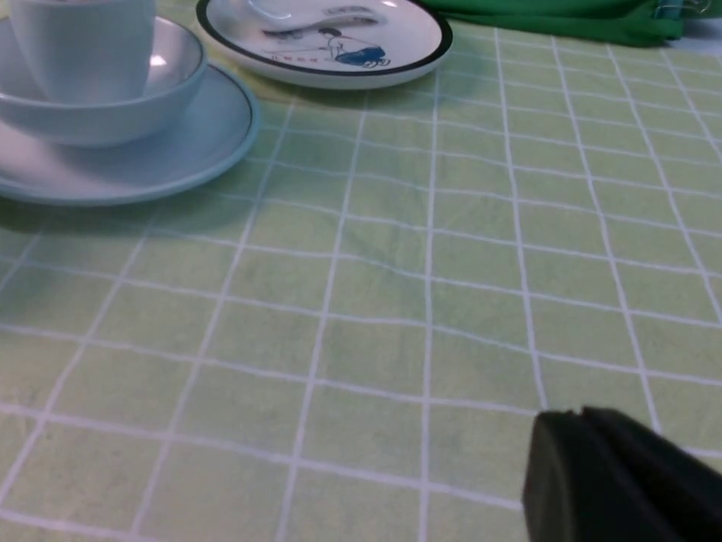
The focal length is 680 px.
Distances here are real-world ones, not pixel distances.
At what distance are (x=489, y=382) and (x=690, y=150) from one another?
0.28m

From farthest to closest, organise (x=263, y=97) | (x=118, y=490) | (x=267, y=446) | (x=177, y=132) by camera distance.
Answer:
(x=263, y=97) → (x=177, y=132) → (x=267, y=446) → (x=118, y=490)

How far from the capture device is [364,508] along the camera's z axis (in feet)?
0.81

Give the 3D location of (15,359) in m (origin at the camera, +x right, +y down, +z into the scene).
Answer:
(-0.142, 0.036, 0.274)

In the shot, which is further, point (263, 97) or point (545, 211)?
point (263, 97)

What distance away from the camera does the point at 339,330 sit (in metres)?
0.31

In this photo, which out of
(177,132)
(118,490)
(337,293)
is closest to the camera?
(118,490)

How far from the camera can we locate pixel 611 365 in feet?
1.04

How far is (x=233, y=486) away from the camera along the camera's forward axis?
0.25 m

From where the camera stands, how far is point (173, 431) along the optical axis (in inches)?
10.21

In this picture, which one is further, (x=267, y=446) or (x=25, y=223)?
(x=25, y=223)

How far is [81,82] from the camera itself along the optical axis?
351 mm

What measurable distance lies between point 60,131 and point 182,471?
187mm

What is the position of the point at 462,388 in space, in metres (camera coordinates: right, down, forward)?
(0.043, 0.050, 0.295)

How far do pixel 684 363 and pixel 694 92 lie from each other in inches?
12.33

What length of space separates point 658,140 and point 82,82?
1.231 feet

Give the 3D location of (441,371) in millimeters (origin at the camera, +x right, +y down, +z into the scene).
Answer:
(35, 44, 301)

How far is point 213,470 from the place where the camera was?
0.818ft

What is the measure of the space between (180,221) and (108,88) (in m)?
0.08

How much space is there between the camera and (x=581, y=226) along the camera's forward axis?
1.301 feet

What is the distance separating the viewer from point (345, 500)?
0.25 m

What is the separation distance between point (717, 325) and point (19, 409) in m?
0.32
